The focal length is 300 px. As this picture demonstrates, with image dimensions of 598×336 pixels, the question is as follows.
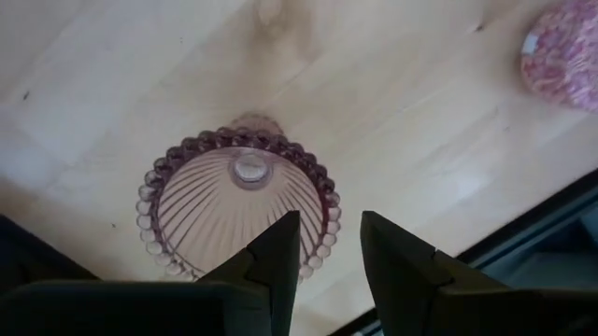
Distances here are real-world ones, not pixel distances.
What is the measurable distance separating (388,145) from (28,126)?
0.704 ft

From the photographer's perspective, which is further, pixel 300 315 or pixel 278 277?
pixel 300 315

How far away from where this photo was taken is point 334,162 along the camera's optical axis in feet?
0.657

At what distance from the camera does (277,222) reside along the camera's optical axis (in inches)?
3.67

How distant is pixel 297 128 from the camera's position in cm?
18.8

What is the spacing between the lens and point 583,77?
0.150m

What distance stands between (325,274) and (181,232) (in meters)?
0.144

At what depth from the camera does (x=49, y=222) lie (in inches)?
7.72

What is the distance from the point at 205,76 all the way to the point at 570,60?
0.189m

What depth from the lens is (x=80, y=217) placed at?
19.7 centimetres

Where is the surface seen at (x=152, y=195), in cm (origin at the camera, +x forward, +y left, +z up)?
(11.5, 5.7, -0.9)

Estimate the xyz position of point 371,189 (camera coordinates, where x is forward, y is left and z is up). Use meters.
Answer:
(0.212, -0.049, -0.013)

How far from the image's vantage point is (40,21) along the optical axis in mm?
151

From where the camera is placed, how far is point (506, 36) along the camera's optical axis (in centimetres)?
17.8

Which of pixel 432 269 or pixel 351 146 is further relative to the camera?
pixel 351 146

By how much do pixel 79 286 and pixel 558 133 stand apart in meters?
0.272

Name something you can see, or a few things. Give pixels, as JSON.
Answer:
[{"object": "pink glass cup", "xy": [234, 202]}]

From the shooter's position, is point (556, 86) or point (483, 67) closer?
point (556, 86)
